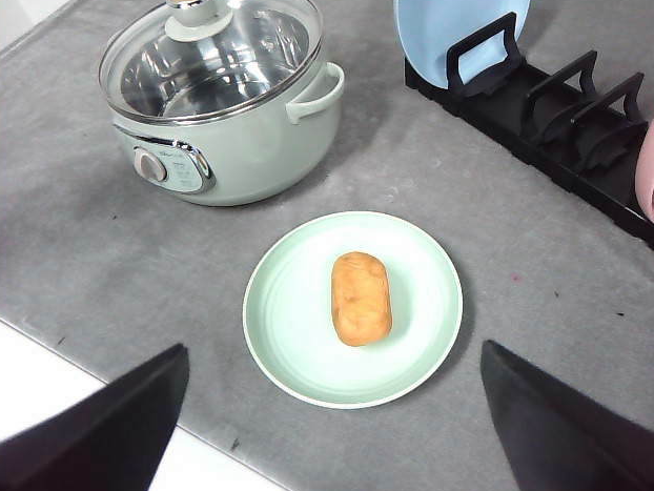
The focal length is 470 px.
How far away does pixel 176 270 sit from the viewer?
51.1cm

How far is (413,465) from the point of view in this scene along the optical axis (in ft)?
1.21

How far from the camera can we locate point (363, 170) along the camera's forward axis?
55.4 centimetres

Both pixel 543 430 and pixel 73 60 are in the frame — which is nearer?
pixel 543 430

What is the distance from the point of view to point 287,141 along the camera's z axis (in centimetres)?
47.9

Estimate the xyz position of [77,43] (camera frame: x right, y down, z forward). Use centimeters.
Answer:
(-42.6, -34.5, 82.1)

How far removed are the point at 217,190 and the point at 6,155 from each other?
0.38 m

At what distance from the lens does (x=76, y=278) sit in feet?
1.72

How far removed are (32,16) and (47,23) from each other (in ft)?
0.13

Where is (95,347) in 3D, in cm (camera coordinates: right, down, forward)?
(-22.6, 9.9, 47.1)

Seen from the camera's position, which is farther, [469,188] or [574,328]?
[469,188]

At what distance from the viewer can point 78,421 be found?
0.09 metres

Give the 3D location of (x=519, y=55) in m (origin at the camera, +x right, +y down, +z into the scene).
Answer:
(0.239, -0.236, 0.587)

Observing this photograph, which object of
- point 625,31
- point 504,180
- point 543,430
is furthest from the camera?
point 625,31

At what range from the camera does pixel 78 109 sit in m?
0.71

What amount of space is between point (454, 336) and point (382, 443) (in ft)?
0.34

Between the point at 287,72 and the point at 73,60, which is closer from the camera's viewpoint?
the point at 287,72

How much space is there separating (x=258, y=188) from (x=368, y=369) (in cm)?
22.2

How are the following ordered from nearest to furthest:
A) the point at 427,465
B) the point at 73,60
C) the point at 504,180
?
the point at 427,465
the point at 504,180
the point at 73,60

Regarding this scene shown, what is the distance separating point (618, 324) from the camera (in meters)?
0.41

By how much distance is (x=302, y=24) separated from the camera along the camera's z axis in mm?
523

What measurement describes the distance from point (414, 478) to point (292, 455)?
97 mm

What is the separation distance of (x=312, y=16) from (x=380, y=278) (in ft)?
0.98
